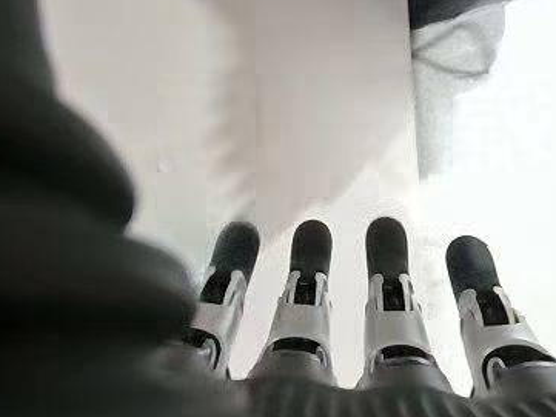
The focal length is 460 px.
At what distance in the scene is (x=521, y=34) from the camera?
0.481 m

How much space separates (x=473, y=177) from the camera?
524 millimetres

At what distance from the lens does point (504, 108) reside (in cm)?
50.0

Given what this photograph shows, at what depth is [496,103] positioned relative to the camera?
1.648 feet

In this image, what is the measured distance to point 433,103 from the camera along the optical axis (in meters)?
0.528

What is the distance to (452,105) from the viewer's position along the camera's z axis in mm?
521

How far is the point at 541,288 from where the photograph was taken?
20.18 inches

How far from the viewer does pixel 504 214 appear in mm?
518

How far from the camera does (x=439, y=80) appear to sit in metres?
0.521
